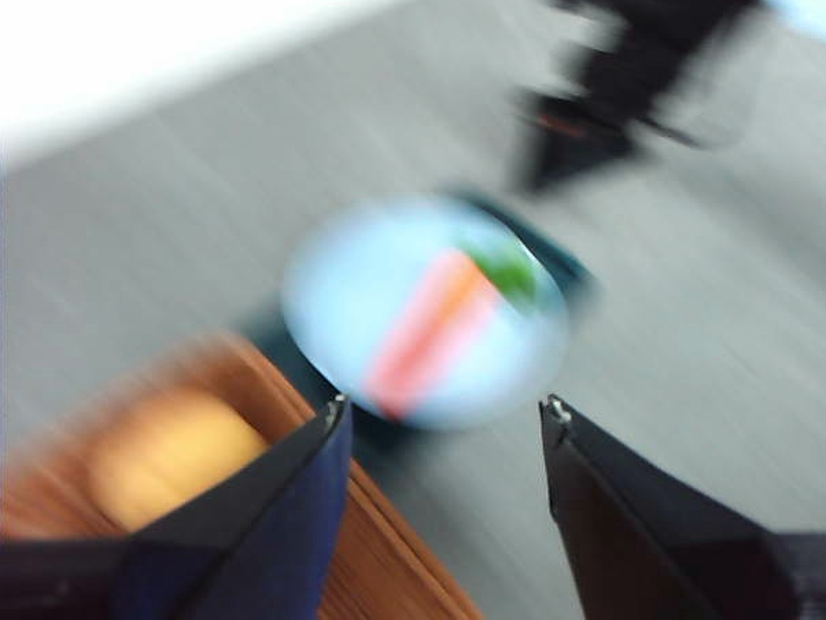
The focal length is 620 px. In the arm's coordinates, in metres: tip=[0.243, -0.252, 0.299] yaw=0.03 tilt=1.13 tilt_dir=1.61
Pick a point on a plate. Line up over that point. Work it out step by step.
Plate: at (336, 306)
Going straight down, the gripper lands: below the image
Offset right in the image ≈ -0.096 m
Offset up in the image ≈ 0.276 m
Image right, in the arm's axes = (cos(yaw), sin(yaw)) = (cos(0.03), sin(0.03)) = (1.000, 0.030)
Image up, in the arm's axes = (-sin(yaw), cos(yaw)) = (-0.030, 1.000)
Move = offset right × image right + offset up × image up = -0.096 × (1.000, 0.030) + 0.276 × (-0.030, 1.000) = (-0.104, 0.273) m
Target = tip + move = (0.243, -0.252) + (-0.104, 0.273) = (0.139, 0.021) m
Length of the move = √((-0.104)² + 0.273²) = 0.292 m
Lined up to begin with (within 0.02 m)? 0.292 ≥ 0.02, so no
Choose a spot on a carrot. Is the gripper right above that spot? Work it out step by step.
Carrot: at (431, 327)
Going straight down, the gripper lands: below the image
Offset right in the image ≈ -0.018 m
Offset up in the image ≈ 0.254 m
Image right, in the arm's axes = (cos(yaw), sin(yaw)) = (cos(0.03), sin(0.03)) = (1.000, 0.030)
Image up, in the arm's axes = (-sin(yaw), cos(yaw)) = (-0.030, 1.000)
Move = offset right × image right + offset up × image up = -0.018 × (1.000, 0.030) + 0.254 × (-0.030, 1.000) = (-0.026, 0.253) m
Target = tip + move = (0.243, -0.252) + (-0.026, 0.253) = (0.217, 0.001) m
Length of the move = √((-0.026)² + 0.253²) = 0.254 m
Lined up (within 0.02 m)? 0.254 ≥ 0.02, so no
